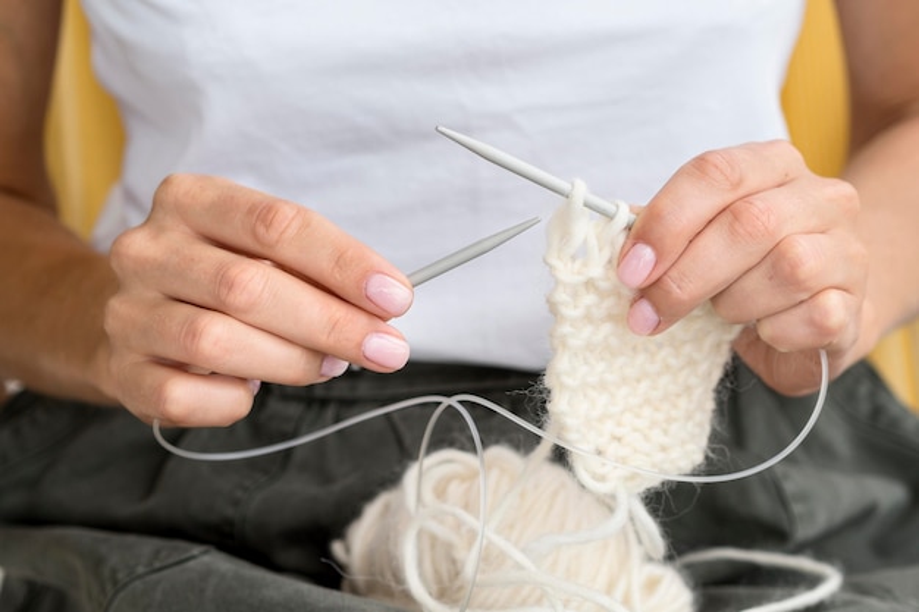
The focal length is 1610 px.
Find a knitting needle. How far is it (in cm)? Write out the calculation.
Pixel: (532, 172)
Edges: (436, 128), (633, 220)
Apparent span = √((633 - 436)² + (220 - 128)²) = 217 px
True span ≈ 6.8 cm
Depth = focal length × true span / apparent span = 1610 × 6.8 / 217 = 50.5 cm
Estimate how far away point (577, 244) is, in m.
0.518
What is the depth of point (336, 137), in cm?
64.0
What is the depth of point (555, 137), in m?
0.640
